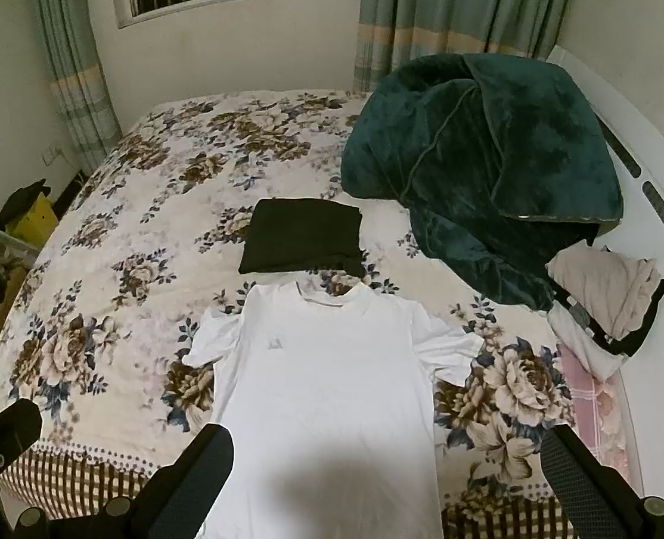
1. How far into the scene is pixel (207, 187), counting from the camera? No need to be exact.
It's roughly 1.15 meters from the lens.
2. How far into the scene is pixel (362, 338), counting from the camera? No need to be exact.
It's roughly 0.79 meters from the lens.
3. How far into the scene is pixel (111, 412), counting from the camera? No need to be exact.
It's roughly 0.67 meters from the lens.
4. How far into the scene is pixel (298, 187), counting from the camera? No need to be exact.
It's roughly 1.12 meters from the lens.
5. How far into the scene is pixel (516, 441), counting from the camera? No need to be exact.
It's roughly 0.62 meters from the lens.
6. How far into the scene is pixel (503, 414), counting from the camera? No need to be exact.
It's roughly 0.66 meters from the lens.
